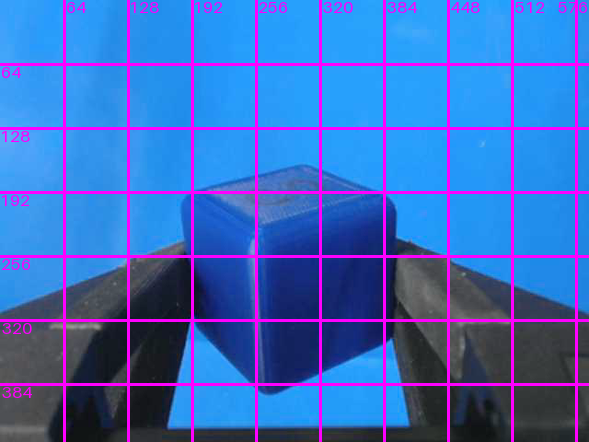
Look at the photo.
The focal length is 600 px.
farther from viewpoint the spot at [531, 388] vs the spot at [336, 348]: the spot at [336, 348]
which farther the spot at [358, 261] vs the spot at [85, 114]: the spot at [85, 114]
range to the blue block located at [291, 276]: 12 cm
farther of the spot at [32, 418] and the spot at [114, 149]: the spot at [114, 149]
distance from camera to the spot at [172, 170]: 36 cm
